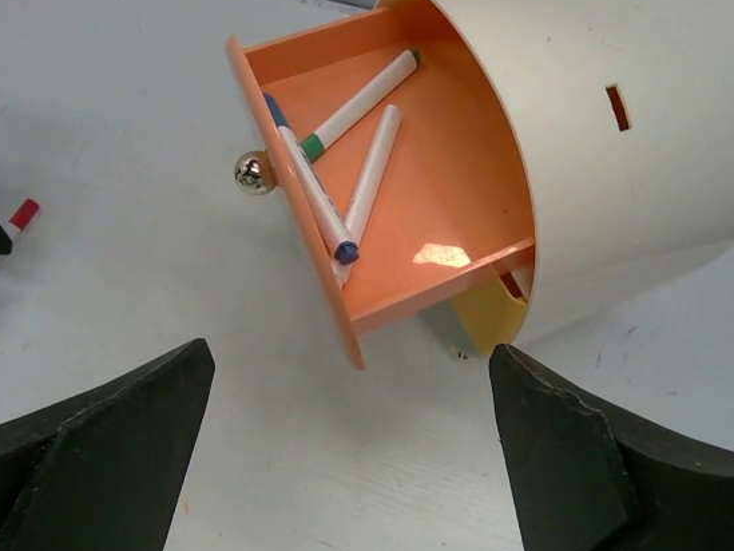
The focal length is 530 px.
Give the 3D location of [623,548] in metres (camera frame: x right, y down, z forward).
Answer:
(0.038, 0.040, 0.074)

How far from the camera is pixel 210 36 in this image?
62.6 cm

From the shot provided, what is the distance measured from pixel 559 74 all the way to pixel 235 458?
13.34 inches

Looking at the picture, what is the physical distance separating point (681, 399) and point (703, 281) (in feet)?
0.395

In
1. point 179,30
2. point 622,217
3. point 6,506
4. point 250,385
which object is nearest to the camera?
point 6,506

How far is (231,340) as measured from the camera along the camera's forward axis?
44.4 cm

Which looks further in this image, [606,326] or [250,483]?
[606,326]

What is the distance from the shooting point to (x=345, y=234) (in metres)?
0.258

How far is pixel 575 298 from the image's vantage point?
0.287 metres

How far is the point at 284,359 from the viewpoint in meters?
0.437

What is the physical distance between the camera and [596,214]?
9.86 inches

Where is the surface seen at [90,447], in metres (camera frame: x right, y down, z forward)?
(-0.046, 0.028, 0.085)

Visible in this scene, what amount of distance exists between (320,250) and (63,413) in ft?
0.475

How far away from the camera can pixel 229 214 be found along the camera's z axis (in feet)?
1.657

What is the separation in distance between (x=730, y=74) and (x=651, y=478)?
0.890 feet

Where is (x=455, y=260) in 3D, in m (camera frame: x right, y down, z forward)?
(0.047, -0.008, 0.278)

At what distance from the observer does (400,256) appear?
0.917 ft

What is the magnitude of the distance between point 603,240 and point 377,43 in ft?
0.643

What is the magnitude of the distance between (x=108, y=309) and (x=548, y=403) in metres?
0.440

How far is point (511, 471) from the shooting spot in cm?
12.9

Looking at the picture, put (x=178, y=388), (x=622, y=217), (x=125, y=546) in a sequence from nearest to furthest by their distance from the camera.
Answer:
(x=125, y=546)
(x=178, y=388)
(x=622, y=217)

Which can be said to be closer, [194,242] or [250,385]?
[250,385]

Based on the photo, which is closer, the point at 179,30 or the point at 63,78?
the point at 63,78
